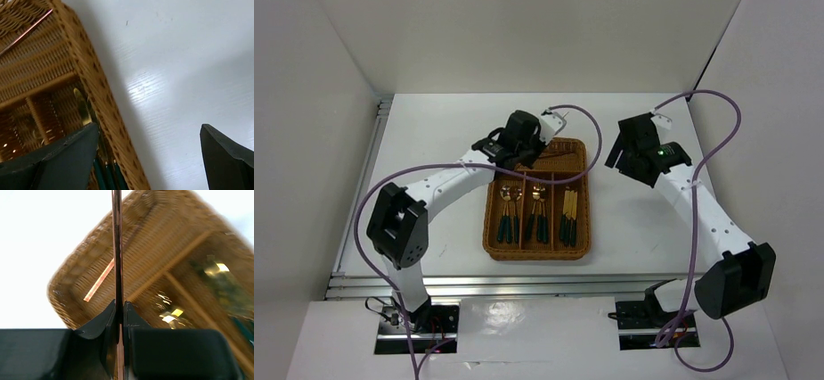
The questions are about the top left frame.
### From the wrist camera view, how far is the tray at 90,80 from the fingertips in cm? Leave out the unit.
16.0

